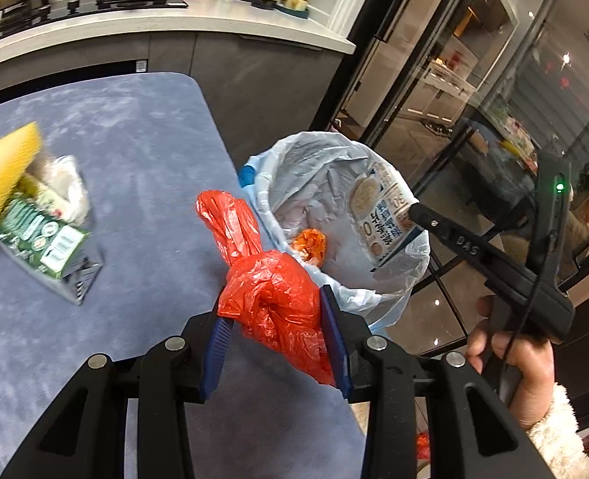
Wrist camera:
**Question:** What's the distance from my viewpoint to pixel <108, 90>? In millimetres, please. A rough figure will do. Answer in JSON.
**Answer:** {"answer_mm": 294}

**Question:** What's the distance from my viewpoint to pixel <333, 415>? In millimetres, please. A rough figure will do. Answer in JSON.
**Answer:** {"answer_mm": 185}

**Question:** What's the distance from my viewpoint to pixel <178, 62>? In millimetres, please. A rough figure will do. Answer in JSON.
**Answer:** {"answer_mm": 536}

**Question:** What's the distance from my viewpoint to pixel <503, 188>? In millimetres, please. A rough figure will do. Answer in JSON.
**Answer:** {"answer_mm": 557}

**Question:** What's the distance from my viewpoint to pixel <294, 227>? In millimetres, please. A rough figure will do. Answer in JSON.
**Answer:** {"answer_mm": 532}

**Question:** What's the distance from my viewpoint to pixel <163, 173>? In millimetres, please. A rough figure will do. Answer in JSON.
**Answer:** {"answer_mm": 252}

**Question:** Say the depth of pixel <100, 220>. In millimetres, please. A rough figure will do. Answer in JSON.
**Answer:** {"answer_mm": 199}

